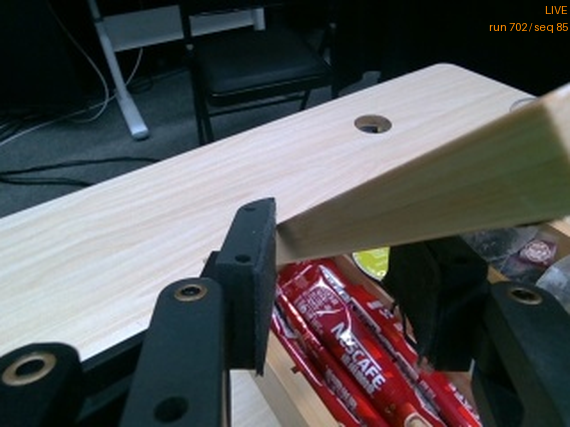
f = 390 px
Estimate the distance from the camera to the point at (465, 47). I'd estimate 129.2 centimeters.
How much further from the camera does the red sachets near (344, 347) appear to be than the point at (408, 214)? Around 13.9 centimeters, I think.
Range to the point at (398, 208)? Roughly 6.2 centimeters.
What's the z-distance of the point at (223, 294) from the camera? It's roughly 7.2 centimeters from the lens.
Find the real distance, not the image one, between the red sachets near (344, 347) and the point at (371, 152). I'd say 31.2 centimeters.
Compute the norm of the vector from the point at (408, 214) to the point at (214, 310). Somewhere around 3.6 centimeters.
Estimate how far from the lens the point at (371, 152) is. It's 46.6 centimeters away.
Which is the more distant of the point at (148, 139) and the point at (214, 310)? The point at (148, 139), by depth.
